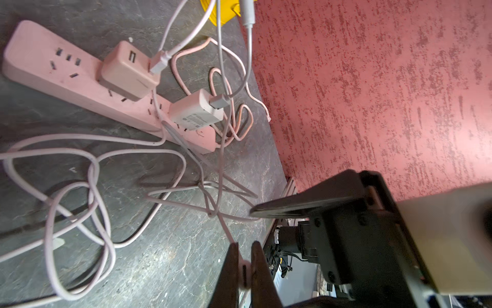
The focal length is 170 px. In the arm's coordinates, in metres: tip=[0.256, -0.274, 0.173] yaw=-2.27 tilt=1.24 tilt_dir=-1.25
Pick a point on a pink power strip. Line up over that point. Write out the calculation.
Pink power strip: pixel (45, 62)
Spot straight below the gripper: (113, 248)
Error right in the image ≈ -0.100 m
Error up in the image ≈ 0.129 m
Image right, in the arm's axes = (cos(yaw), sin(yaw)) = (cos(-2.27), sin(-2.27)) = (-0.644, -0.765)
Image up, in the arm's axes = (-sin(yaw), cos(yaw)) = (0.765, -0.644)
Move = error right × image right + error up × image up = -0.100 × (-0.644, -0.765) + 0.129 × (0.765, -0.644) = (0.163, -0.007) m
New position = tip + move = (0.256, -0.274) + (0.163, -0.007) = (0.419, -0.281) m
Distance to move = √(0.163² + (-0.007)²) = 0.163 m
Lined up already (within 0.02 m)? 0.163 ≥ 0.02, so no
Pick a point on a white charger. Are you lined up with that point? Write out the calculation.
White charger: pixel (192, 112)
Spot straight below the gripper: (113, 248)
Error right in the image ≈ 0.022 m
Error up in the image ≈ 0.145 m
Image right, in the arm's axes = (cos(yaw), sin(yaw)) = (cos(-2.27), sin(-2.27)) = (-0.644, -0.765)
Image up, in the arm's axes = (-sin(yaw), cos(yaw)) = (0.765, -0.644)
Move = error right × image right + error up × image up = 0.022 × (-0.644, -0.765) + 0.145 × (0.765, -0.644) = (0.097, -0.110) m
New position = tip + move = (0.256, -0.274) + (0.097, -0.110) = (0.353, -0.384) m
Distance to move = √(0.097² + (-0.110)²) = 0.147 m
Lined up (within 0.02 m)? 0.147 ≥ 0.02, so no
